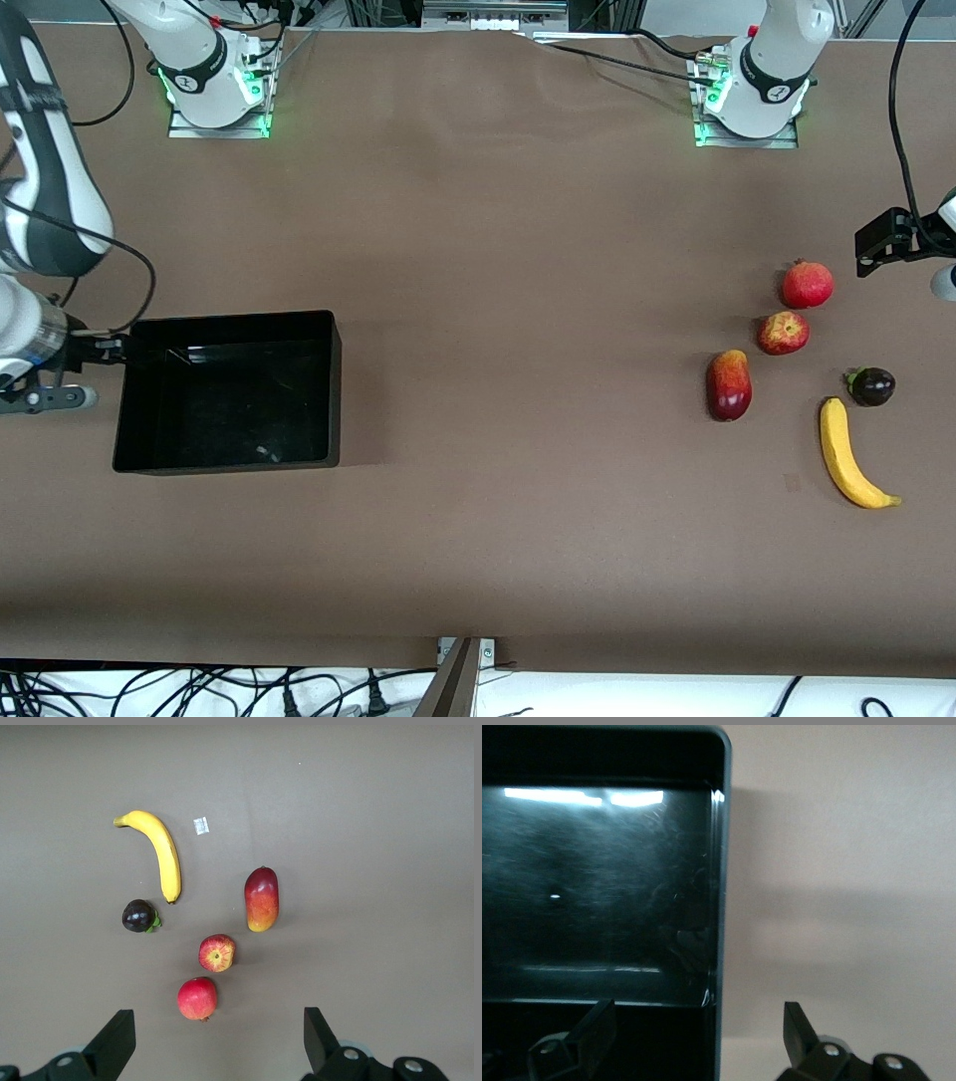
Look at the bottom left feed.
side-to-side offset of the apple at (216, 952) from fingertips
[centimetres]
left: 3.2 centimetres
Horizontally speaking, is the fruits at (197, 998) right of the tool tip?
no
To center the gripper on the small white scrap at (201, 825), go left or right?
left
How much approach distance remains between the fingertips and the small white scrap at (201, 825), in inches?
approximately 15.6 inches
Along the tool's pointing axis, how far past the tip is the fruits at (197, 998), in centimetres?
approximately 36.5 centimetres
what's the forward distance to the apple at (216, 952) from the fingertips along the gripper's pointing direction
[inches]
approximately 14.2 inches
